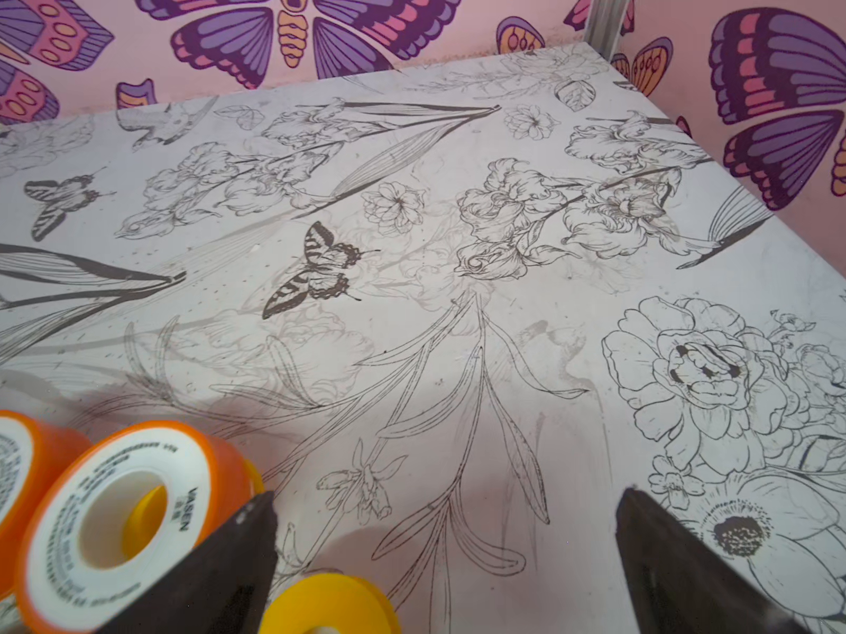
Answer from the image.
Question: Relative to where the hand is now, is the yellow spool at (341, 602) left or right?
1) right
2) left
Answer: 2

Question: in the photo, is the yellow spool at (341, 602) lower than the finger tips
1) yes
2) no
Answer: 1

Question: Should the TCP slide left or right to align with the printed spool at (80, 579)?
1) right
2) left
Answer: 2

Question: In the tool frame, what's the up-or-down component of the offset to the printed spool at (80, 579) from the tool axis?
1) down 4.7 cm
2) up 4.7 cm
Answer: 1

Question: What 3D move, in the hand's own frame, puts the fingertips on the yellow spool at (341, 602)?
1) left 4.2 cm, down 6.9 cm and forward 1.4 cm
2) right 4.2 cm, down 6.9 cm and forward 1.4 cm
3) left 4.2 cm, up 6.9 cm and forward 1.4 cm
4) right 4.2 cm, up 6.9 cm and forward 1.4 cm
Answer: 1

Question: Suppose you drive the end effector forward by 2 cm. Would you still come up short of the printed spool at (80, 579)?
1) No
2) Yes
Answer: 1

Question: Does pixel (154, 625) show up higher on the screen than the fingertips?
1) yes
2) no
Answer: 2

